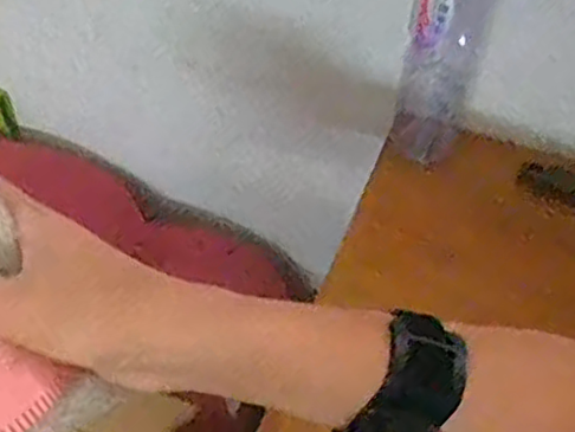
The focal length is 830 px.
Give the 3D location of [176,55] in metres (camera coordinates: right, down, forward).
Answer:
(-0.118, -0.171, 0.894)

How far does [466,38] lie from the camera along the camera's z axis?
735 millimetres

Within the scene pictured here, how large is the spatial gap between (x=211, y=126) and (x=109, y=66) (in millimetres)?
129

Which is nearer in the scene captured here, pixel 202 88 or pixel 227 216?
pixel 202 88

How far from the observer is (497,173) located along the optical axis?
793mm

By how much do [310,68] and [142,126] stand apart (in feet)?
0.81

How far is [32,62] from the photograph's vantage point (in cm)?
95.9

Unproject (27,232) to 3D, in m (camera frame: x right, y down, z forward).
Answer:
(-0.100, 0.007, 0.322)

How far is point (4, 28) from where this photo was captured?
0.93 m

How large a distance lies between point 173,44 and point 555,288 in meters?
0.46

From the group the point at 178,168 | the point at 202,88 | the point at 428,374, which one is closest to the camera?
the point at 428,374

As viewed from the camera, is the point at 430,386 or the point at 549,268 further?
the point at 549,268

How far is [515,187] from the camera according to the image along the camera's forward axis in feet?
2.59

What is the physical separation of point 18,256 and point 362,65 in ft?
1.72

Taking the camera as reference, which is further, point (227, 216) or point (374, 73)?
point (227, 216)

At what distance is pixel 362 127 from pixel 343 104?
31 millimetres

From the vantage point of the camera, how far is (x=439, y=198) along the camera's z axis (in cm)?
81.6

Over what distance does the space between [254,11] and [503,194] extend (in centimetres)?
29.7

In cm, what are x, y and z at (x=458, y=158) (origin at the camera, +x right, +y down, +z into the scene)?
(16.3, -5.5, 79.5)

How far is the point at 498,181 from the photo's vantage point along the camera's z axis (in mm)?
795

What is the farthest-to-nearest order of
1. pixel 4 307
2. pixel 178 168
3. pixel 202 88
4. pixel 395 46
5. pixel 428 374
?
pixel 178 168 → pixel 202 88 → pixel 395 46 → pixel 428 374 → pixel 4 307

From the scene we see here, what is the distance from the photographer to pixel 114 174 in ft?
3.46

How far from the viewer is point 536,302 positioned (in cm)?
82.3
